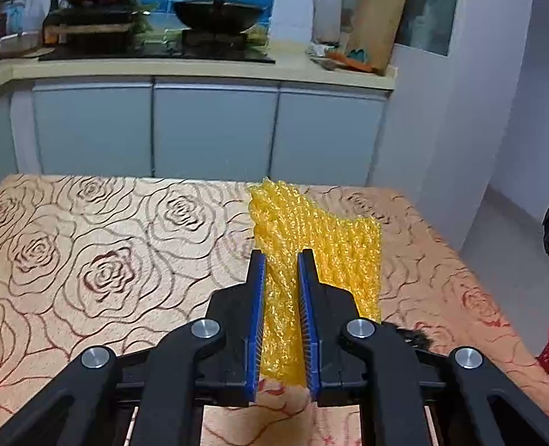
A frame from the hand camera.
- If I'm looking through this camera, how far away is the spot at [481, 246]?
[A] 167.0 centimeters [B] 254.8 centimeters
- A
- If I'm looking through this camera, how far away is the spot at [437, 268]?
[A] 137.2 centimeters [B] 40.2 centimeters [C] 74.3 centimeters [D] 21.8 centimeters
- B
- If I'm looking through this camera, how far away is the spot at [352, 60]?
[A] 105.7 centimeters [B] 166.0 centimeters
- A
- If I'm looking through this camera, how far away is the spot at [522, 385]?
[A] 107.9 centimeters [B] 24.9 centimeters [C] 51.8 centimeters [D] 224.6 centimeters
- B
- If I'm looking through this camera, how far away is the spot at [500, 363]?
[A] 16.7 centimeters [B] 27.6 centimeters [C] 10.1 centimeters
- B
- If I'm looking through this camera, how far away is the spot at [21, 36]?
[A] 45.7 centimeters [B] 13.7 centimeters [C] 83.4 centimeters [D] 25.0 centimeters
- C
